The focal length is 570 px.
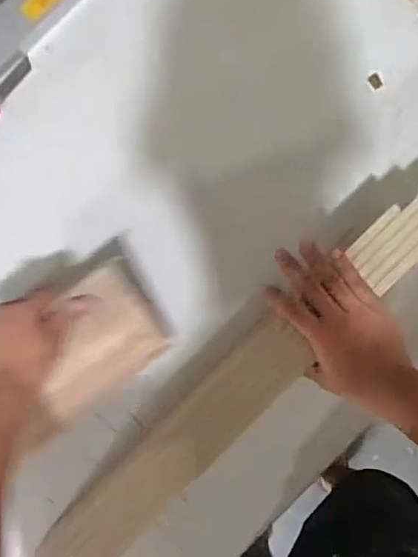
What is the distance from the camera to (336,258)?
61.0cm

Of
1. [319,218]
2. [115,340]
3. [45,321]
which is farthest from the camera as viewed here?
[319,218]

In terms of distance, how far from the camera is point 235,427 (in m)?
0.590

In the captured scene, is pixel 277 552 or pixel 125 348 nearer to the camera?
pixel 277 552

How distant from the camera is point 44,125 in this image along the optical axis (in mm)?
797

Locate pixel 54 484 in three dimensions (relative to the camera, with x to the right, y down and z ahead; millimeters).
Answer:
(-205, 274, 729)

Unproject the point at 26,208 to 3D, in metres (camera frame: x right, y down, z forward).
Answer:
(-0.236, -0.082, 0.790)

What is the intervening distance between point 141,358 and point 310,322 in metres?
0.232

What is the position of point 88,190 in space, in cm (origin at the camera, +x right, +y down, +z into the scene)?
(-15.7, -10.7, 80.2)

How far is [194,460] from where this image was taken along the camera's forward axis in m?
0.579

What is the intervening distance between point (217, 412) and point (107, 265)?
0.684ft

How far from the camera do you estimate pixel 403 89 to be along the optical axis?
2.563 feet

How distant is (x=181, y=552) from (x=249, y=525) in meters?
0.095

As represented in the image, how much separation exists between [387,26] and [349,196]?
214 millimetres

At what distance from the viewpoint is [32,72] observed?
80.1 centimetres

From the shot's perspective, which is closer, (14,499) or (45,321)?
(45,321)

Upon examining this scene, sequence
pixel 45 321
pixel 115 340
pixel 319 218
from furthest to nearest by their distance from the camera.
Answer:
pixel 319 218 > pixel 115 340 > pixel 45 321

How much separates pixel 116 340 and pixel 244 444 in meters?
0.219

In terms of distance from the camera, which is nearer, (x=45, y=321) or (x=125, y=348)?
(x=45, y=321)

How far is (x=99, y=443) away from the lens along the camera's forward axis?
755mm

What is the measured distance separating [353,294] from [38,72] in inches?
19.57

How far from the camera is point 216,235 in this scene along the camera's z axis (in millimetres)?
797

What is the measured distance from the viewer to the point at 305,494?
2.273 ft
